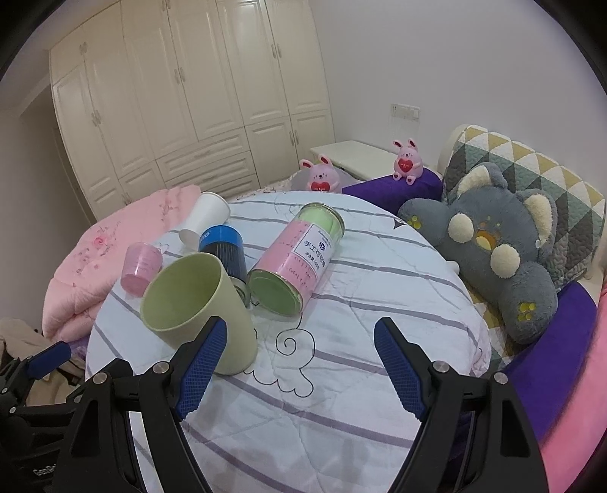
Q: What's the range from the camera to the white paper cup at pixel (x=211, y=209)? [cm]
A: Around 37 centimetres.
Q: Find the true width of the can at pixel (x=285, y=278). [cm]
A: Somewhere near 6 centimetres.
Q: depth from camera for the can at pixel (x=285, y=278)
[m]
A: The can at pixel (x=285, y=278) sits about 0.21 metres away.
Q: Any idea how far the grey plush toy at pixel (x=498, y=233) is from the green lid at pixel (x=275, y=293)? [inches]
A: roughly 25 inches
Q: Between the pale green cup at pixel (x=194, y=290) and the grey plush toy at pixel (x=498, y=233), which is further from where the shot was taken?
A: My answer is the grey plush toy.
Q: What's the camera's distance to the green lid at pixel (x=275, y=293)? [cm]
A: Somewhere near 23 centimetres.
